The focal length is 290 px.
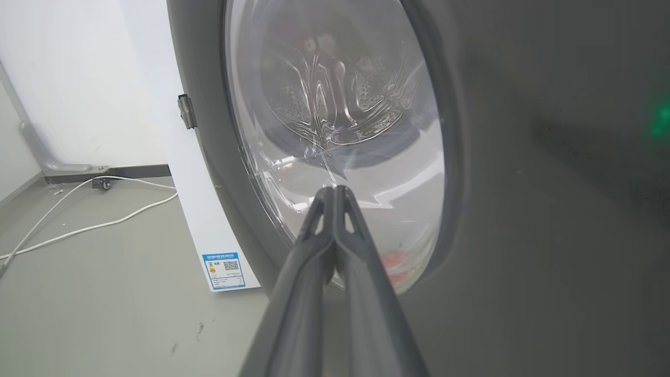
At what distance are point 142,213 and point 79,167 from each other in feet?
1.146

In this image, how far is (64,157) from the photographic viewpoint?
102.3cm

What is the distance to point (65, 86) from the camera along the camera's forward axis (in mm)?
898

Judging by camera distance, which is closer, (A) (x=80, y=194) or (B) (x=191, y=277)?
(B) (x=191, y=277)

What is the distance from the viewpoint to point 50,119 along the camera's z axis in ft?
3.110

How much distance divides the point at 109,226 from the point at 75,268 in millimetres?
163

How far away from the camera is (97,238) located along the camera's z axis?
2.787ft

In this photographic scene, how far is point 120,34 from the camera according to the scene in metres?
0.824

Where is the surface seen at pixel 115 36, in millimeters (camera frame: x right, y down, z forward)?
(-653, -449, 839)

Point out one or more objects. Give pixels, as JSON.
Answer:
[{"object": "washing machine door", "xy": [562, 208]}]

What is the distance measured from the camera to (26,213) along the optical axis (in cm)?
93.2

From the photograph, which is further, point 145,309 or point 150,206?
point 150,206

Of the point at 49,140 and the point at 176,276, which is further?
the point at 49,140

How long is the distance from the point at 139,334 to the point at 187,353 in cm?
12.4

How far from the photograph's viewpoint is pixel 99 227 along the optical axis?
891mm

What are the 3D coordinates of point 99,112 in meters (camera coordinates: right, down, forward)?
(-0.783, -0.252, 0.961)

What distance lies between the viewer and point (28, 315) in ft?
2.121

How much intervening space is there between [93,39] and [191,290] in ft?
2.591
